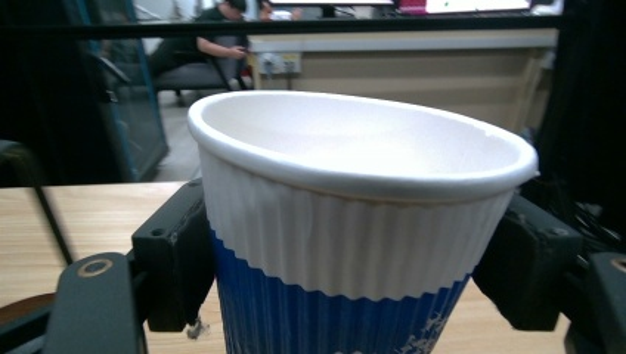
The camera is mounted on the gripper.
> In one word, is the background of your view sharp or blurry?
Blurry
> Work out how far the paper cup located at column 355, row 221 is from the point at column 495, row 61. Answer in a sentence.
Taking depth into account, the paper cup located at column 355, row 221 and the point at column 495, row 61 are 62.3 inches apart.
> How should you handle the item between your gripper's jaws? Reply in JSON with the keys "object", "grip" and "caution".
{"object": "paper cup", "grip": "gentle, from both sides", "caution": "squeezing too hard could crush it"}
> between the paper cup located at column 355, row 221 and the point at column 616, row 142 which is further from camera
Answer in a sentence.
Out of the paper cup located at column 355, row 221 and the point at column 616, row 142, the one further from the camera is the point at column 616, row 142.
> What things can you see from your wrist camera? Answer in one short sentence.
I can see a white and blue paper cup between black gripper jaws, a light wooden table, and a seated person, a chair and a desk in the background.
